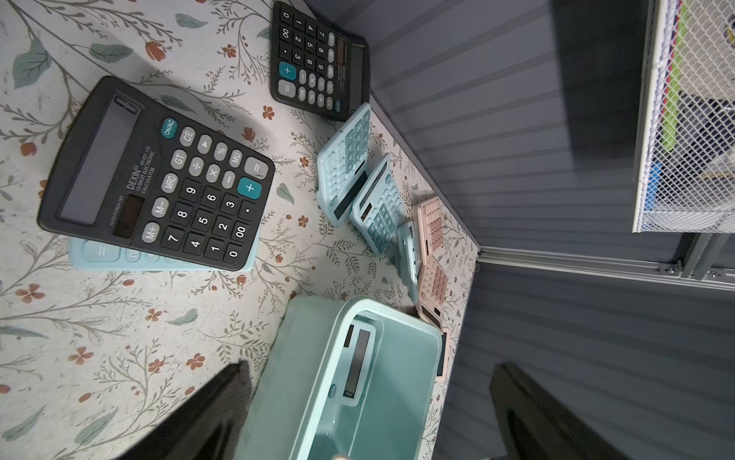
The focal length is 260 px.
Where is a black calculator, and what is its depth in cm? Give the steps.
Position in the image: (159, 179)
Opposite edges: (141, 251), (177, 112)
Size in pixels = √((177 − 141)² + (251 − 112)²) = 144 px
Actual size ≈ 11.7 cm
Depth = focal length × actual size / size in pixels = 260 × 11.7 / 144 = 21.1 cm
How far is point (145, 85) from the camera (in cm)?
25.0
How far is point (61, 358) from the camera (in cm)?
21.9
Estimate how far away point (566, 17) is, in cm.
29.5
